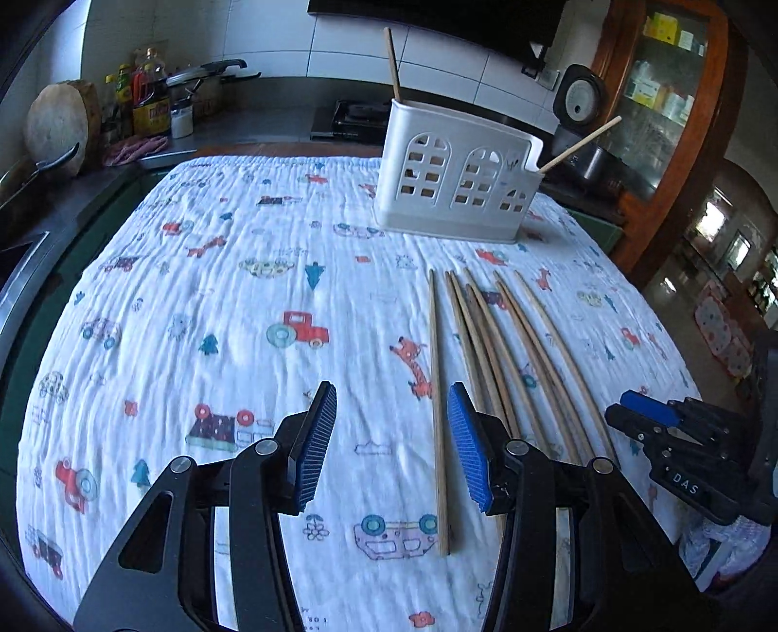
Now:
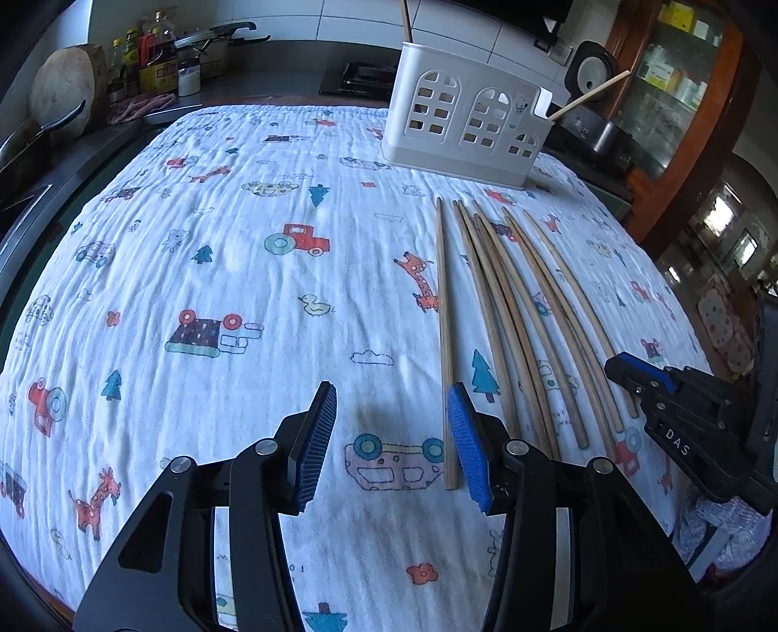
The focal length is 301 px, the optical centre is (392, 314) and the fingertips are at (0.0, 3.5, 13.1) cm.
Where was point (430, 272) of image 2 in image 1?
[424, 357]
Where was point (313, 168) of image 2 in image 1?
[307, 241]
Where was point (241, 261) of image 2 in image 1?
[246, 354]
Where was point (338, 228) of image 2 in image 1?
[335, 315]
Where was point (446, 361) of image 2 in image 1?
[439, 447]
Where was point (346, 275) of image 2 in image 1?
[346, 368]
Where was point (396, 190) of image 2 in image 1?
[389, 263]
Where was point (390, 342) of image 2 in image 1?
[388, 433]
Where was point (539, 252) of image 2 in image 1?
[529, 317]
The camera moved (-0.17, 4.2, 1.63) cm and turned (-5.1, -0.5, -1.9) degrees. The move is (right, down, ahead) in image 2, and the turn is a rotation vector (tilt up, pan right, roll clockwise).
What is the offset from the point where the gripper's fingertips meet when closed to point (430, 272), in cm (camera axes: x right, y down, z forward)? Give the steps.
Match in image 1: (424, 357)
Lens distortion: small
Corrected for the turn = (424, 357) rotated by (5.1, 0.5, 1.9) degrees = (425, 331)
Shift in y = 331 - 272 = 59 px
Pixels from centre = 331 - 314 = 17 px
Depth = (focal length × move down - pixels from centre × move ahead) / shift = (301 × 4.2 - 17 × 1.63) / 59 = (1264.2 - 27.71) / 59 = 1236.49 / 59 = 21.0 cm
Right of the camera = (x - centre x) × depth / focal length = (430 - 392) × 21.0 / 301 = 2.7 cm
Down from the camera = (y - centre y) × depth / focal length = (272 - 314) × 21.0 / 301 = -2.9 cm
From the fingertips = (right, down, depth) - fingertips = (2.7, -2.9, 21.0) - (0.0, 3.5, 13.1) = (2.7, -6.4, 7.9) cm
Between the fingers? no
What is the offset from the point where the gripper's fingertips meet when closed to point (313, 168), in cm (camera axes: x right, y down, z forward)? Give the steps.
Match in image 1: (307, 241)
Lens distortion: too large to triangulate
Depth ≈ 26.6 cm
Right of the camera ≈ -7.8 cm
Down from the camera ≈ -14.4 cm
From the fingertips = (right, down, depth) - fingertips = (-7.8, -14.4, 26.6) - (0.0, 3.5, 13.1) = (-7.8, -17.9, 13.5) cm
Between the fingers? no
